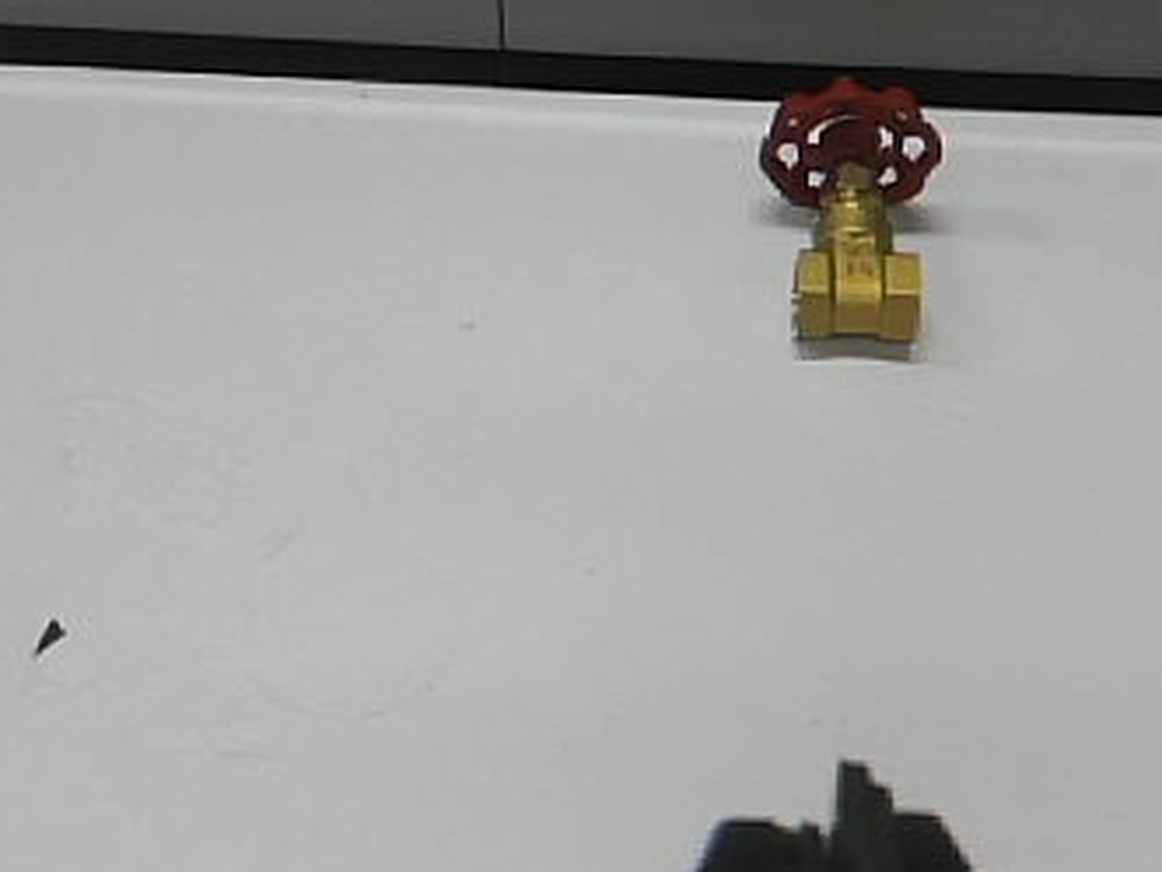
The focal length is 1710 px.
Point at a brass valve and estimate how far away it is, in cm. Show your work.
Location: (855, 148)
Endpoints: (828, 337), (859, 84)
Size in the image = √((859 - 828)² + (337 - 84)²) = 255 px
Real size ≈ 7.2 cm
Depth = focal length · real size / size in the image = 1710 · 7.2 / 255 = 48.3 cm
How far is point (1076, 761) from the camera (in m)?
0.388
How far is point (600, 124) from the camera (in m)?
0.540
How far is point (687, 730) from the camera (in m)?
0.386
